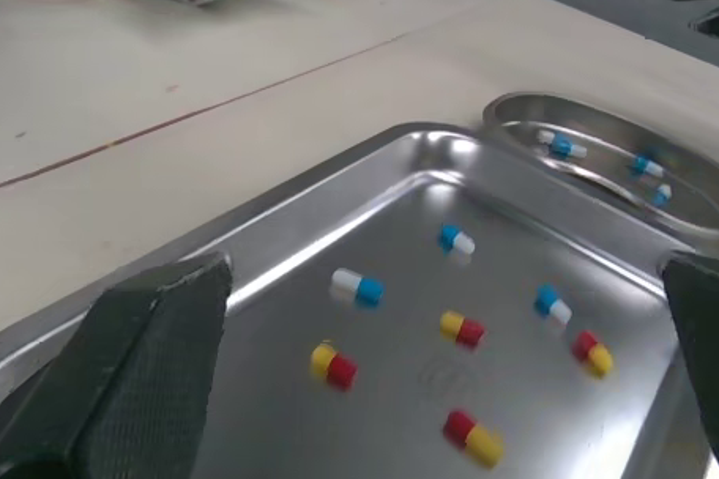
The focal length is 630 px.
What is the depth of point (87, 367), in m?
0.064
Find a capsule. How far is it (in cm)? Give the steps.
Pixel: (366, 290)
Edges: (332, 278), (381, 296)
Span in the image = √((381 − 332)² + (296 − 278)²) = 52 px
True span ≈ 2.3 cm
Distance from the camera = focal length × true span / span in the image = 630 × 2.3 / 52 = 27.9 cm
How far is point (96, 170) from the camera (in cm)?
29.5
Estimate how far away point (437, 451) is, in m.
0.215
